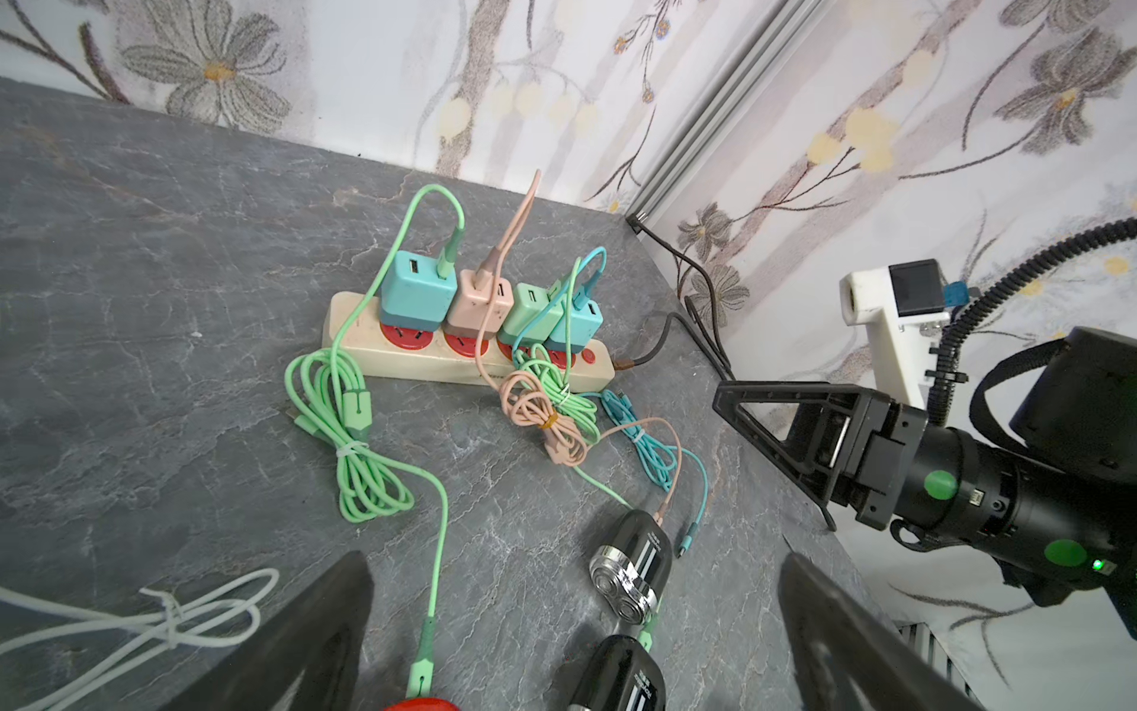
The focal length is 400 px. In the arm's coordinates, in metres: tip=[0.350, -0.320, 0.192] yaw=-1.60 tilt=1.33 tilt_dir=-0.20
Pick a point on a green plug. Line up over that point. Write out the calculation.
Green plug: pixel (424, 662)
Spot straight below the gripper: (376, 686)
Offset right in the picture ≈ 0.016 m
Offset up in the picture ≈ 0.007 m
Picture right, in the arm's axes = (cos(yaw), sin(yaw)) = (cos(-1.60), sin(-1.60)) = (-0.029, -1.000)
Picture up, in the arm's axes = (-sin(yaw), cos(yaw)) = (1.000, -0.029)
Move = offset right × picture right + offset up × picture up = 0.016 × (-0.029, -1.000) + 0.007 × (1.000, -0.029) = (0.007, -0.016) m
Goal = tip + move = (0.350, -0.320) + (0.007, -0.016) = (0.357, -0.336) m
Length of the move = √(0.007² + (-0.016)²) = 0.017 m
Already lined up (within 0.02 m)? 0.017 < 0.02, so yes
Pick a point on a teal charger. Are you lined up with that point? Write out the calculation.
Teal charger: pixel (416, 294)
Spot straight below the gripper: (376, 686)
Offset right in the picture ≈ -0.057 m, after correcting for the viewing angle (in raw pixels, the point is right of the landing spot)
Offset up in the picture ≈ 0.178 m
Picture right, in the arm's axes = (cos(yaw), sin(yaw)) = (cos(-1.60), sin(-1.60)) = (-0.029, -1.000)
Picture up, in the arm's axes = (-sin(yaw), cos(yaw)) = (1.000, -0.029)
Move = offset right × picture right + offset up × picture up = -0.057 × (-0.029, -1.000) + 0.178 × (1.000, -0.029) = (0.180, 0.052) m
Goal = tip + move = (0.350, -0.320) + (0.180, 0.052) = (0.530, -0.268) m
Length of the move = √(0.180² + 0.052²) = 0.187 m
Lined up (within 0.02 m)? 0.187 ≥ 0.02, so no
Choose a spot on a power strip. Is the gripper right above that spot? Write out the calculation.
Power strip: pixel (432, 361)
Spot straight below the gripper: (376, 686)
Offset right in the picture ≈ -0.028 m, after correcting for the viewing angle (in raw pixels, the point is right of the landing spot)
Offset up in the picture ≈ 0.170 m
Picture right, in the arm's axes = (cos(yaw), sin(yaw)) = (cos(-1.60), sin(-1.60)) = (-0.029, -1.000)
Picture up, in the arm's axes = (-sin(yaw), cos(yaw)) = (1.000, -0.029)
Move = offset right × picture right + offset up × picture up = -0.028 × (-0.029, -1.000) + 0.170 × (1.000, -0.029) = (0.171, 0.023) m
Goal = tip + move = (0.350, -0.320) + (0.171, 0.023) = (0.521, -0.297) m
Length of the move = √(0.171² + 0.023²) = 0.173 m
Lined up (within 0.02 m)? 0.173 ≥ 0.02, so no
